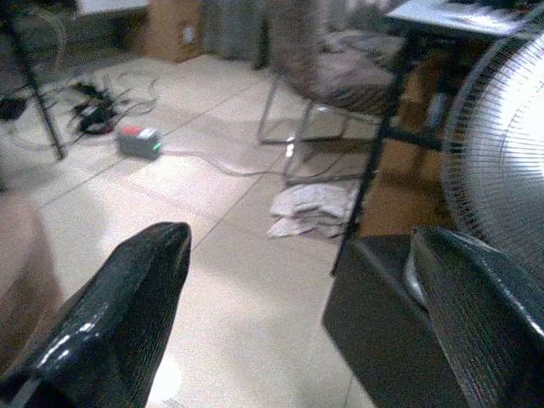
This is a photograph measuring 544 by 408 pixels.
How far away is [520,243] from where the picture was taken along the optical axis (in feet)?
1.67

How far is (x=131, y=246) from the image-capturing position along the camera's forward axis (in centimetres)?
7.7

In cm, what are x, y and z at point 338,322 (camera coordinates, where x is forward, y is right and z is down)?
(84.3, 15.2, 28.5)

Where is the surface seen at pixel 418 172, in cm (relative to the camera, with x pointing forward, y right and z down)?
(89.0, 36.7, -8.5)

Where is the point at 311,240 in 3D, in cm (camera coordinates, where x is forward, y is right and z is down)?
(114.9, 11.7, 11.7)

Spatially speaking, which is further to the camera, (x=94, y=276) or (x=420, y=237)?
(x=420, y=237)

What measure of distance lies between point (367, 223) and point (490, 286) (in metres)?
1.04

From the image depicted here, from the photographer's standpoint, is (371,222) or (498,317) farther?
(371,222)

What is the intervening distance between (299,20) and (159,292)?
1.13 meters

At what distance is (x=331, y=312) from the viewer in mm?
860

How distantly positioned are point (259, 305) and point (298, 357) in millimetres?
167

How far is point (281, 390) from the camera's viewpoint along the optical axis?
78.4cm

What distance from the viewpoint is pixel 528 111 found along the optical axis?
480 millimetres

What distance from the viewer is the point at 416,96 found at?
83.5cm

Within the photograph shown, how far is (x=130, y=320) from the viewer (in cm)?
6.4

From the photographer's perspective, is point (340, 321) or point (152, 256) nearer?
point (152, 256)

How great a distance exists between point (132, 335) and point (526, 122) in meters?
0.58

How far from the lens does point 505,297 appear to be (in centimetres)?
6.4

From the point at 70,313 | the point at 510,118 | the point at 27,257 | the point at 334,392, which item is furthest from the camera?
the point at 334,392

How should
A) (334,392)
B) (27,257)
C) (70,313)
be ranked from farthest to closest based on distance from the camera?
(334,392), (27,257), (70,313)

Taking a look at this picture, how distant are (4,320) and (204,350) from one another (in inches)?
16.39

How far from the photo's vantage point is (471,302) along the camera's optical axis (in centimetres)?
7.4

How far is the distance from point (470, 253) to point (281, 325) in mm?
873
